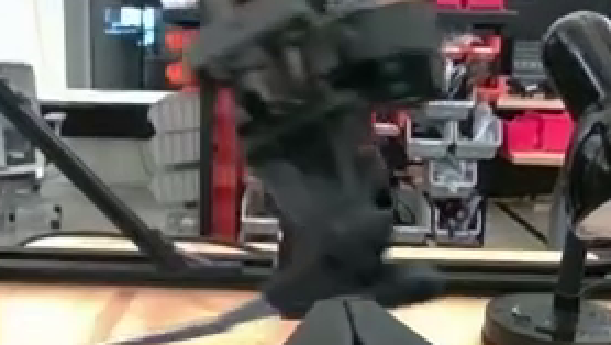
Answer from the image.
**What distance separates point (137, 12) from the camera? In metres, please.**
4.78

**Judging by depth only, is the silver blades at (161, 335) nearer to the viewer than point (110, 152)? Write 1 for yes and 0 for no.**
1

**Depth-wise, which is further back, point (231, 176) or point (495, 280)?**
point (231, 176)

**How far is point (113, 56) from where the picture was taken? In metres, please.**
4.79

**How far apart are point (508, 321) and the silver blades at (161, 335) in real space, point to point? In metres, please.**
0.30

